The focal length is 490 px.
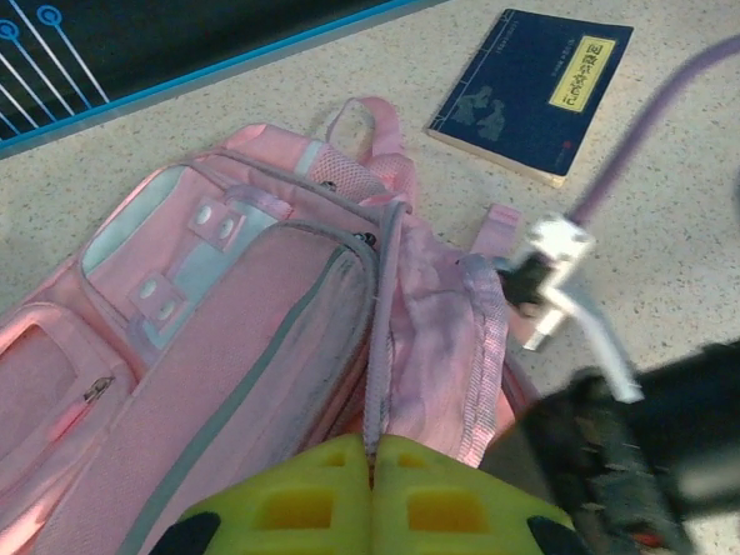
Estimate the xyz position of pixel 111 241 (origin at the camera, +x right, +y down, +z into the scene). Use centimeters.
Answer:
(-20.1, -2.8, 37.5)

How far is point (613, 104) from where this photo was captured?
1.539 ft

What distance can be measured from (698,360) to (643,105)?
14.69 inches

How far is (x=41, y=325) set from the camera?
0.35 meters

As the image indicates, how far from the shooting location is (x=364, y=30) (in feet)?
1.70

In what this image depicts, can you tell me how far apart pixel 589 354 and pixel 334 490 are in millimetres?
348

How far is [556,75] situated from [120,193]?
424 millimetres

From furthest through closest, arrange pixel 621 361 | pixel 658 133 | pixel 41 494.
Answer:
pixel 658 133 > pixel 41 494 > pixel 621 361

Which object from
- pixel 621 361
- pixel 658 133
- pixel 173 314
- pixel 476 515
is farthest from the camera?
pixel 658 133

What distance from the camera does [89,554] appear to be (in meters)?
0.24

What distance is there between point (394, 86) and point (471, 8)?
0.466 feet

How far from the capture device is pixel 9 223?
1.411 ft

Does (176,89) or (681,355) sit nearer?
(681,355)

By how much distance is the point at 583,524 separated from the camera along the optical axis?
171mm

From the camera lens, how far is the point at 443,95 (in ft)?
1.57

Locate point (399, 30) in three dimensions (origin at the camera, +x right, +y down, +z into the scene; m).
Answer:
(0.031, -0.261, 0.517)

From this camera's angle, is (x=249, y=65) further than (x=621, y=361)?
Yes

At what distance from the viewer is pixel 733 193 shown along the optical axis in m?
0.42

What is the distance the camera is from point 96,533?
24.7 cm

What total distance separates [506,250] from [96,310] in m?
0.32

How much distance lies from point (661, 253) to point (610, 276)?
0.05m

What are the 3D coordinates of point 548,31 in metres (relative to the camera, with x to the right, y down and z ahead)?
(0.180, -0.248, 0.493)

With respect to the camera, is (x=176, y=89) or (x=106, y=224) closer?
(x=106, y=224)
